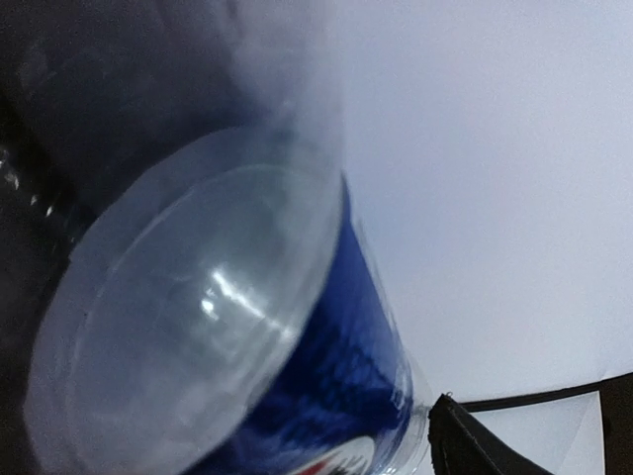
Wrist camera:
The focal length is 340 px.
| camera-to-point column 453, row 418 distance | 7.8 cm |
| point column 468, row 435 depth (from camera) | 6.8 cm |
| distance from point column 453, row 418 to point column 468, row 435 | 1.0 cm |
